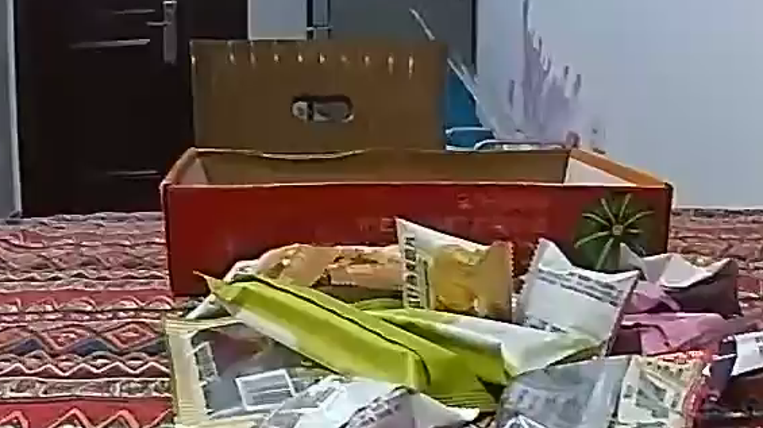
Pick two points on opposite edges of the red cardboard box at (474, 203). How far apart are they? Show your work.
True span ≈ 31.7 cm
Edges: (164, 224), (671, 191)
Span in the image = √((671 − 164)² + (224 − 191)²) = 508 px
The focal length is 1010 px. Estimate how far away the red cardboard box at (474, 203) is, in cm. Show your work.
Depth = focal length × true span / span in the image = 1010 × 31.7 / 508 = 63.0 cm
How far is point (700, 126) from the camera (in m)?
1.651
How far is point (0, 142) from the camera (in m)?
4.542
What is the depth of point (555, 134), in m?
2.434
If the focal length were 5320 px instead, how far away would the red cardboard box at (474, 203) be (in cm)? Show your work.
Depth = focal length × true span / span in the image = 5320 × 31.7 / 508 = 332.0 cm
